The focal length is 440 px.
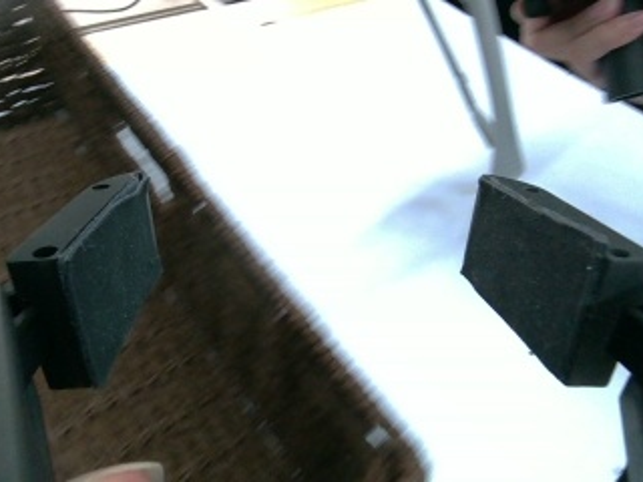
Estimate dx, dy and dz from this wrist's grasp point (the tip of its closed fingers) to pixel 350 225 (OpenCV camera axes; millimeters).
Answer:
(25, -7, 228)

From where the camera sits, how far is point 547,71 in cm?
57.0

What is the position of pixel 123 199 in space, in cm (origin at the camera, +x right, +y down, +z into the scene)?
(-4.1, -0.9, 8.7)

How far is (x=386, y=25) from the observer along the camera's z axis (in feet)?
1.879

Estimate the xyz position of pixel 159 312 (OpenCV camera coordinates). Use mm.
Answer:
(-97, 43, 255)

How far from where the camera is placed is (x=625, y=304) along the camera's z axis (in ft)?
0.254

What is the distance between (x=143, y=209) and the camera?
9.7cm

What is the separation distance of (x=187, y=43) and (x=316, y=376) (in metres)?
0.443

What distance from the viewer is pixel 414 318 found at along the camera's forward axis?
0.295 meters

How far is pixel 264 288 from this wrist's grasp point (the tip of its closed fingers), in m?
0.049

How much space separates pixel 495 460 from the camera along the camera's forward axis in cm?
24.6

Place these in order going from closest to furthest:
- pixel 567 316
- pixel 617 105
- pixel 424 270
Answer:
pixel 567 316
pixel 424 270
pixel 617 105

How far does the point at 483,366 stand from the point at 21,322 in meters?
0.271

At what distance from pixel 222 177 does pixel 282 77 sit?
16.5 cm

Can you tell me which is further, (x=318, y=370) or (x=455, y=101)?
(x=455, y=101)

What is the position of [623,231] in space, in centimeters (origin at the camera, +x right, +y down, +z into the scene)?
(25.9, -0.8, 39.5)

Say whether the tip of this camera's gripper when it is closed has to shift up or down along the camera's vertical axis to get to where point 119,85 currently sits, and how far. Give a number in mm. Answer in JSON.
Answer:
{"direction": "up", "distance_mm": 70}

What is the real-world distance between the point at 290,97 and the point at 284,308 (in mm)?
331

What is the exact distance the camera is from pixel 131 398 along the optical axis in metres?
0.222

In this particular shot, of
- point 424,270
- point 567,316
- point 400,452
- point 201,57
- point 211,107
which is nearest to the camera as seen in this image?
point 567,316

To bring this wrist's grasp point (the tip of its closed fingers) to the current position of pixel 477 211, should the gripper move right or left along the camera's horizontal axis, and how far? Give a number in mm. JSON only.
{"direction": "right", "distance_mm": 41}

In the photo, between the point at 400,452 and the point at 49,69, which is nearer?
the point at 400,452

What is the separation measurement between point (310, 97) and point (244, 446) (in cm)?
33.0

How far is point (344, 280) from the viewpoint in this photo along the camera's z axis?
30.2cm

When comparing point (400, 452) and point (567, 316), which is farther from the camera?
point (400, 452)

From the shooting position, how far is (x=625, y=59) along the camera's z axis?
0.248m

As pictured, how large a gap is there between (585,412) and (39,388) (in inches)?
12.37
